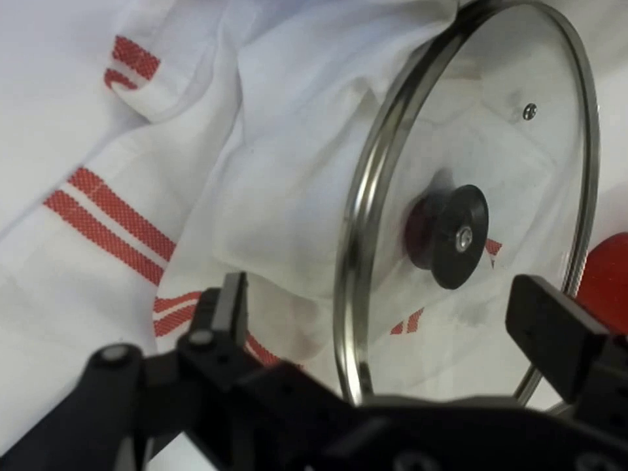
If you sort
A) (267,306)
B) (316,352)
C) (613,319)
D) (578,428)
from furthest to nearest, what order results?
(613,319) > (316,352) > (267,306) > (578,428)

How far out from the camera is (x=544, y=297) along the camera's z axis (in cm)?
14.7

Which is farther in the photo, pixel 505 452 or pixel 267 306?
pixel 267 306

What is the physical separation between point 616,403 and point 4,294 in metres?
0.23

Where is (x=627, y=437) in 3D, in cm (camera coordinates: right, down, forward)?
(5.2, 3.4, 8.4)

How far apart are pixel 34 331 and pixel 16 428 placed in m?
0.07

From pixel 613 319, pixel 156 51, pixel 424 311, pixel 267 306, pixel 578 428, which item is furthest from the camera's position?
pixel 613 319

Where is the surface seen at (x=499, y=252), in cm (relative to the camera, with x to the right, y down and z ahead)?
(12.9, 1.2, 34.5)

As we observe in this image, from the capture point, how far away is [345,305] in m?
0.18

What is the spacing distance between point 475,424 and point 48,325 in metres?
0.21

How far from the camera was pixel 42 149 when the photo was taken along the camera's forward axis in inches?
7.43

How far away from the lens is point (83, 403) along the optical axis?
3.52 inches

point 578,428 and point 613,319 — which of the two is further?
point 613,319

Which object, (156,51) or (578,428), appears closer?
(578,428)

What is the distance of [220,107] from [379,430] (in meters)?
0.15

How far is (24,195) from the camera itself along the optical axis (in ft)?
0.64

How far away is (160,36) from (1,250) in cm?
11.5

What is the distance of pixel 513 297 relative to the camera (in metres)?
0.16

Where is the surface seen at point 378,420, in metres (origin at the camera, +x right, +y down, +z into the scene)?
(0.011, 0.032, 0.083)

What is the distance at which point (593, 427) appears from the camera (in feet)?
0.28

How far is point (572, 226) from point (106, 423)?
14.82 inches

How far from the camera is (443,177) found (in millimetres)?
270

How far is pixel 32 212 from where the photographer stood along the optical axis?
19.9 cm
